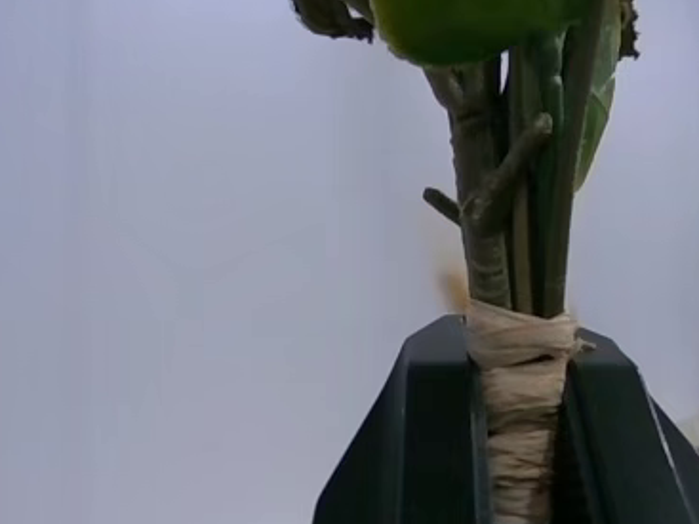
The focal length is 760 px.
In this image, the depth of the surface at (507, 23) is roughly 0.073 m.
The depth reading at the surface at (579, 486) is 0.062 m.
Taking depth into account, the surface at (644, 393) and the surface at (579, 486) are 0.013 m apart.
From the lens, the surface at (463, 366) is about 0.072 m away.
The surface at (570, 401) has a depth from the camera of 0.069 m.
